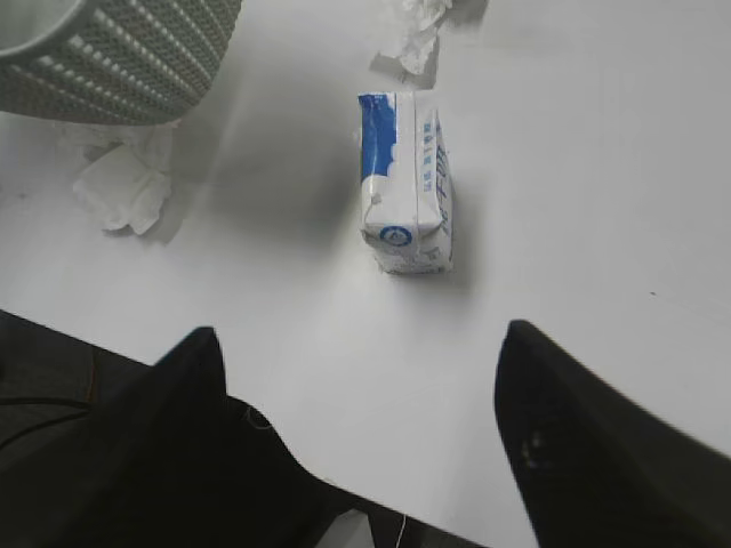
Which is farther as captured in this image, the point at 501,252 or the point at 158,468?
the point at 501,252

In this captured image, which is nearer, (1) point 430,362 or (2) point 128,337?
(1) point 430,362

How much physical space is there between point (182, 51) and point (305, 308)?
0.150 metres

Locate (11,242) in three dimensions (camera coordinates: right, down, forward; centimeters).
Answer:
(-22.9, -0.7, 36.4)

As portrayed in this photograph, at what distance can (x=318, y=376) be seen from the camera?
30.8 cm

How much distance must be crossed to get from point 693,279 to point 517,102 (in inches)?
5.30

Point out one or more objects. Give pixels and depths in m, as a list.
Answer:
- milk (406,184): 0.225 m

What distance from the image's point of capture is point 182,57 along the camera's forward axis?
9.02 inches

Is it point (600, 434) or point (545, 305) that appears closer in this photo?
point (600, 434)

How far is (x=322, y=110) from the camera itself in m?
0.349

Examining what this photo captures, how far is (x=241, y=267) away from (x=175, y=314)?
1.86 inches

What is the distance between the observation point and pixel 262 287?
1.069ft

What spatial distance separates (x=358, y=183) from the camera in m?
0.332

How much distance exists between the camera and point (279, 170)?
0.343m

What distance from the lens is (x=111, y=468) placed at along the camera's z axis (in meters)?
0.071

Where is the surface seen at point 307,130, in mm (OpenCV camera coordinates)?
(-37, -76, 347)

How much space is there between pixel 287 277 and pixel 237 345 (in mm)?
47

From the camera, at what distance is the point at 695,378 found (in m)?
0.276
